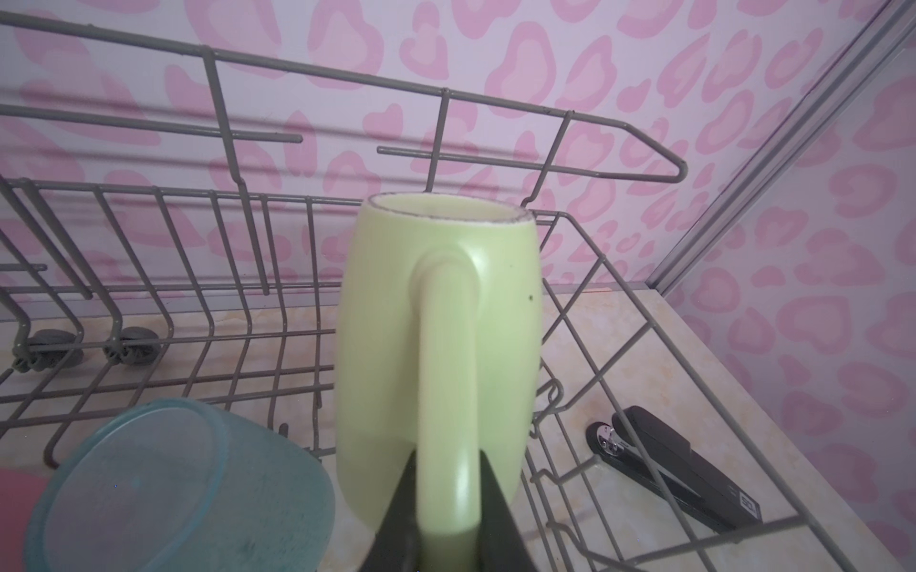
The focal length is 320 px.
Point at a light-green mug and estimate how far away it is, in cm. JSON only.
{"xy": [437, 366], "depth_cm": 7.2}
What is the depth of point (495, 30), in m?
0.271
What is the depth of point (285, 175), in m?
0.301
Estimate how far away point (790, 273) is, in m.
0.445
